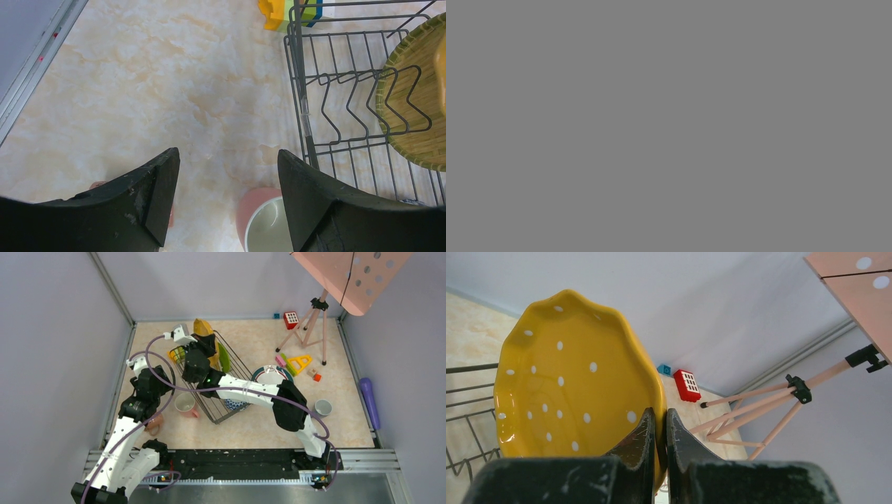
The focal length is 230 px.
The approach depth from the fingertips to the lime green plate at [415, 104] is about 0.122 metres.
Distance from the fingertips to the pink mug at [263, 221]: 0.203 metres.
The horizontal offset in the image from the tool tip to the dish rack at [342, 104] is 0.177 metres right.
